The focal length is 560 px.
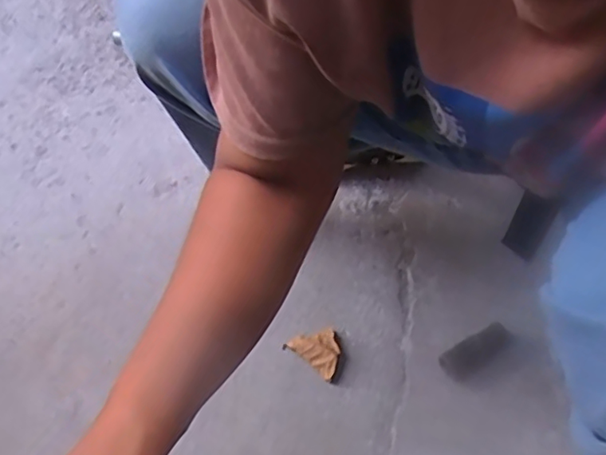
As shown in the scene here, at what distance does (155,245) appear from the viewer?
2.390ft

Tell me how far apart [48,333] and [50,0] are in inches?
26.23

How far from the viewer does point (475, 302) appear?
63.3 cm

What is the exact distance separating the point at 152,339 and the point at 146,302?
0.379 m

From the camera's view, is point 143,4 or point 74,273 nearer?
point 143,4

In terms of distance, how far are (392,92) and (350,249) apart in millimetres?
382

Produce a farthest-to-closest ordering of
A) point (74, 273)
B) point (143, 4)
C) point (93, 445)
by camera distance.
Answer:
point (74, 273)
point (143, 4)
point (93, 445)

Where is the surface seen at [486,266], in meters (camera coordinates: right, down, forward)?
(0.219, 0.046, 0.663)

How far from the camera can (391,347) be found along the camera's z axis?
621mm

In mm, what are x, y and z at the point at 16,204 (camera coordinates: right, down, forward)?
(-401, -32, 779)

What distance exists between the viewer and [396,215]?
0.725m

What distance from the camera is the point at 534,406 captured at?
572mm

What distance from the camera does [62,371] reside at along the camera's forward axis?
2.067 ft

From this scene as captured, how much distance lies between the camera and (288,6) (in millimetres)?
256

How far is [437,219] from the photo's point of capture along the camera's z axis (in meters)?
0.717

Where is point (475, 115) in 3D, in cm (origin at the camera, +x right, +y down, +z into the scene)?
(8.8, -5.7, 28.6)

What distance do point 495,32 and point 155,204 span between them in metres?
0.592

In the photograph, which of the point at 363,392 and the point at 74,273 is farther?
the point at 74,273

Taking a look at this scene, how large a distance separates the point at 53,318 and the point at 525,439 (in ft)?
1.781

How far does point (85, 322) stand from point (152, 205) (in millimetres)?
181

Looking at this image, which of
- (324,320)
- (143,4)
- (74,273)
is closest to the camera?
(143,4)

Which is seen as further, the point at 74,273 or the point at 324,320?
the point at 74,273

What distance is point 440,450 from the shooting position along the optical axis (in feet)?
1.829
